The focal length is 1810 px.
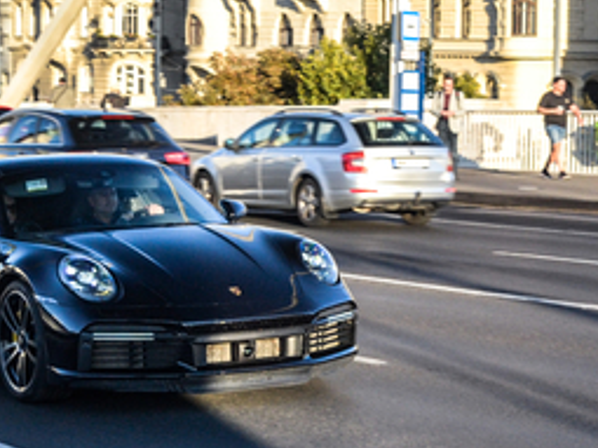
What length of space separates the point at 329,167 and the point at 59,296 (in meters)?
13.6

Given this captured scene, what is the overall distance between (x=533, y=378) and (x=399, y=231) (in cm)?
1213

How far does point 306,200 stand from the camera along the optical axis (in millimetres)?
23553

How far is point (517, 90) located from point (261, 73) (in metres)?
11.1

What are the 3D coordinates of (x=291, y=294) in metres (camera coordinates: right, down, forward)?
(-0.04, 0.39, 9.97)

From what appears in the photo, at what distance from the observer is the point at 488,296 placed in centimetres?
1509

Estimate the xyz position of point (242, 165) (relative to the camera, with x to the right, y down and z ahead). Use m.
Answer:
(-0.77, -0.80, 24.84)

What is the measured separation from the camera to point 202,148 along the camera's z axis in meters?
48.0

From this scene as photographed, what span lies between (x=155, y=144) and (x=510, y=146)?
14.3 metres

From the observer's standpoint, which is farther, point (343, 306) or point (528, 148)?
point (528, 148)

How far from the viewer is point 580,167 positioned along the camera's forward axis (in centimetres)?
3513

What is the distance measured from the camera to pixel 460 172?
3596cm

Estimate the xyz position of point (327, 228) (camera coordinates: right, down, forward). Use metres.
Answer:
(0.36, 0.06, 23.18)

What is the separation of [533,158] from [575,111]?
1.86 meters

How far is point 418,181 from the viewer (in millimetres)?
23162

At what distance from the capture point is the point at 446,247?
20249 millimetres

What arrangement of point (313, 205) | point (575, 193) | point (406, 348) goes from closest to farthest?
point (406, 348), point (313, 205), point (575, 193)

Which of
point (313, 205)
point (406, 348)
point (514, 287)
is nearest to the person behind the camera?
point (406, 348)

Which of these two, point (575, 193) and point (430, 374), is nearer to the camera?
point (430, 374)

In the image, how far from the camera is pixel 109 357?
955 cm

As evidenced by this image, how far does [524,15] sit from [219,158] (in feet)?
179

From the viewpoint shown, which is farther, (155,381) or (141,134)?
(141,134)

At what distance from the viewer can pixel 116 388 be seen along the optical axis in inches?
380
